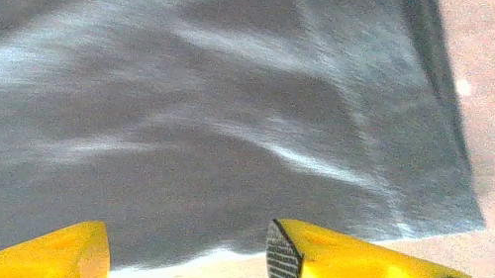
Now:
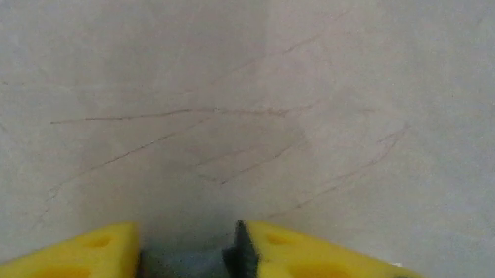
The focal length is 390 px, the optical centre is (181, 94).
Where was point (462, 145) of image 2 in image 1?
out of view
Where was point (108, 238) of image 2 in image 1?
on the gripper
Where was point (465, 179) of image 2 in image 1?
out of view
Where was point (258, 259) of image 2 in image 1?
on the gripper
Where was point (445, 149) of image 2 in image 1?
out of view
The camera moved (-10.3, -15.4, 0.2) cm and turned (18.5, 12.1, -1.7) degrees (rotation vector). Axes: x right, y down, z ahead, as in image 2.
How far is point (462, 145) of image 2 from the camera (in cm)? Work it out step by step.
In image 1: out of view, so can't triangulate
Depth ≈ 8.9 cm
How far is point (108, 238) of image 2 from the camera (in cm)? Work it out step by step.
In image 1: it moves with the camera, so can't triangulate
Depth ≈ 8.0 cm
